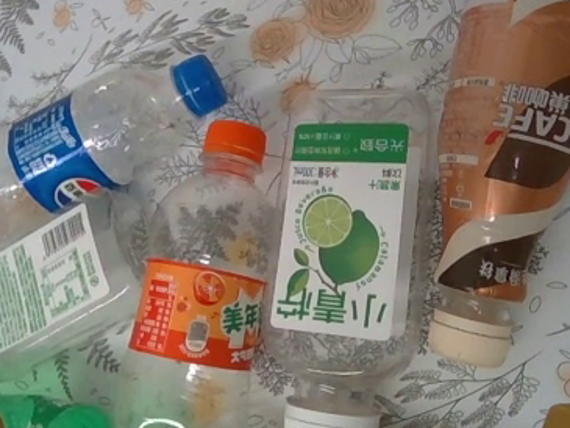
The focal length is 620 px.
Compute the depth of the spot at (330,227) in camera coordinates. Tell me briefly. The spot at (330,227) sits about 267 mm away.
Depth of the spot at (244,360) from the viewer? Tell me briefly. It's about 275 mm away.
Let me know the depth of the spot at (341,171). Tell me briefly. Around 270 mm.
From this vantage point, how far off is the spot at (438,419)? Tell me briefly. Depth: 273 mm.
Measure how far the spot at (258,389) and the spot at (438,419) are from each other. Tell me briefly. Around 87 mm.
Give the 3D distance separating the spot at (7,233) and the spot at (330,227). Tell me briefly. 186 mm or so.
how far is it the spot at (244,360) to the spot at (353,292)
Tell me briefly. Roughly 60 mm in a straight line.
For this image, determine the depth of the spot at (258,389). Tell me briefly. About 305 mm.
